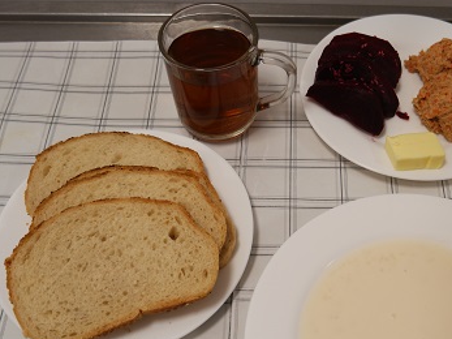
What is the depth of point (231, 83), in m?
0.418
